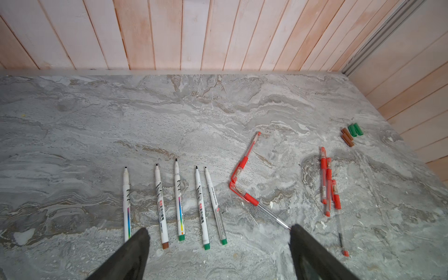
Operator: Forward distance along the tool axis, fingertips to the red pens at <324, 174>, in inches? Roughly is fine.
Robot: Still 10 inches.
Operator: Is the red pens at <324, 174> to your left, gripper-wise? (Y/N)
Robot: N
